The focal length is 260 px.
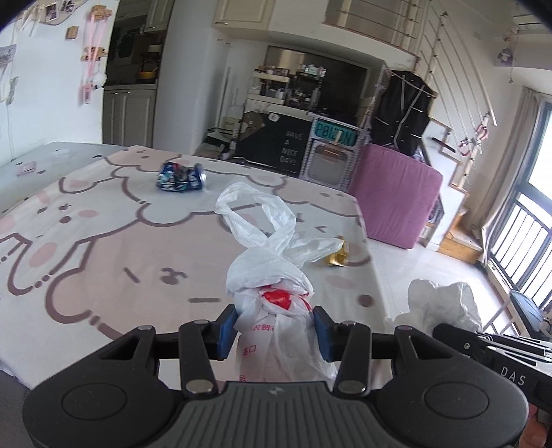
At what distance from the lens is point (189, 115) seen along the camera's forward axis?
1.955 metres

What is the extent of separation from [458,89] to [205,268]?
238.0cm

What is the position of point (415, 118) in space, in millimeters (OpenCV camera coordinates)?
(1111, -1047, 1619)

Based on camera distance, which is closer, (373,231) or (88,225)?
(88,225)

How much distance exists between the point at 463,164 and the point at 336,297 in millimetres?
2326

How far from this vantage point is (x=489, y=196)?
2.134m

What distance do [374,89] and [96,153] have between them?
1.976m

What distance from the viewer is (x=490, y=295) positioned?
1.855 metres

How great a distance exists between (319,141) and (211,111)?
1.121m

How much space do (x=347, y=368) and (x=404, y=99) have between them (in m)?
2.164

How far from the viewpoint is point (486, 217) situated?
7.107 ft

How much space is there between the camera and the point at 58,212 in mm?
364

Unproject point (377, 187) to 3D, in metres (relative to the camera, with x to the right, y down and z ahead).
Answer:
(0.804, -0.494, 1.866)

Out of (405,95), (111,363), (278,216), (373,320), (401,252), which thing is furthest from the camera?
(401,252)

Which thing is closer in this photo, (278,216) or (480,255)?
(278,216)

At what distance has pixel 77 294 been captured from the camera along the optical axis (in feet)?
0.815

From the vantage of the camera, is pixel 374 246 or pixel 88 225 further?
pixel 374 246

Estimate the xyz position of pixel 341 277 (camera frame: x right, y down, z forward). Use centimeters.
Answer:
(10.3, 4.2, 38.9)

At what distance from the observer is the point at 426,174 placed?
1.757 metres

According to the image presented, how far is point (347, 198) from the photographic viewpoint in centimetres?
67.5

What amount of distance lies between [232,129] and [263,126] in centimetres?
50.4

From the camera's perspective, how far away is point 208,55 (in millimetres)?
1668

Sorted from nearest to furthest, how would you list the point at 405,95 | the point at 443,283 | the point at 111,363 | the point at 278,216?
the point at 111,363 < the point at 278,216 < the point at 405,95 < the point at 443,283
